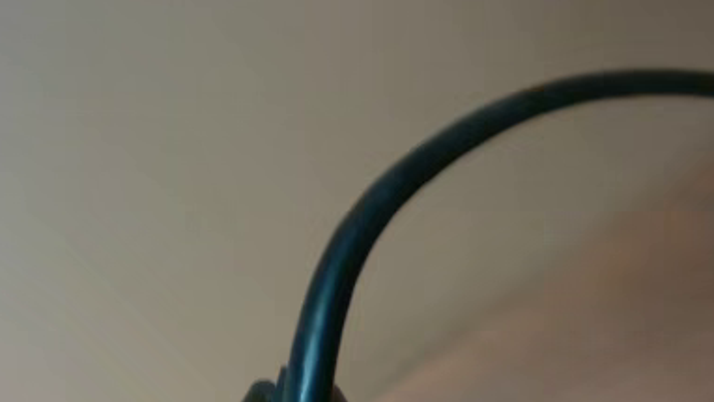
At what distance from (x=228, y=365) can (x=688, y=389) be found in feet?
1.369

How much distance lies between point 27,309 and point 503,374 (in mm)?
456

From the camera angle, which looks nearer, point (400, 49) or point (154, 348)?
point (400, 49)

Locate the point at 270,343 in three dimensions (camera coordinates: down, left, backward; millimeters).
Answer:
(147, 92, -627)

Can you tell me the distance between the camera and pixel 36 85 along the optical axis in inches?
17.36

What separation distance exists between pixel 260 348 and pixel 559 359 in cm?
28.9

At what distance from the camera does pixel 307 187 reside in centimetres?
52.6

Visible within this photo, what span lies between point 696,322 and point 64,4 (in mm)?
514

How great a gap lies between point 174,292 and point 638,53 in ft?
1.483

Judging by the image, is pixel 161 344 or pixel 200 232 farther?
pixel 161 344

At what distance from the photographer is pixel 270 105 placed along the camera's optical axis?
478 millimetres

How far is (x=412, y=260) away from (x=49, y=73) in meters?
0.356

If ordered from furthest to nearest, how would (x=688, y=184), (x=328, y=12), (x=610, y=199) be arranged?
(x=610, y=199), (x=688, y=184), (x=328, y=12)

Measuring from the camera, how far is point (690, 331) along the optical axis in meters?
0.469

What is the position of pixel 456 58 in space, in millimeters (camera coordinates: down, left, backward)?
(-110, -76, -476)

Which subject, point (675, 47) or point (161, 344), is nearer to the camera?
point (675, 47)

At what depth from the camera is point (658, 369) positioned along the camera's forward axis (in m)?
0.471

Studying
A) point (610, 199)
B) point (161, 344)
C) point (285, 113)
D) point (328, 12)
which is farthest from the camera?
point (161, 344)

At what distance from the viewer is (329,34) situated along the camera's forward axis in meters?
0.451

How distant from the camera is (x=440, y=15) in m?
0.455

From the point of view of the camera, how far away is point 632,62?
0.496 metres

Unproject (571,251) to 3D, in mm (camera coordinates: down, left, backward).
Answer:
(47, -198, -588)

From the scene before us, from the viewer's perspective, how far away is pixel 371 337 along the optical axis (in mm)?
641
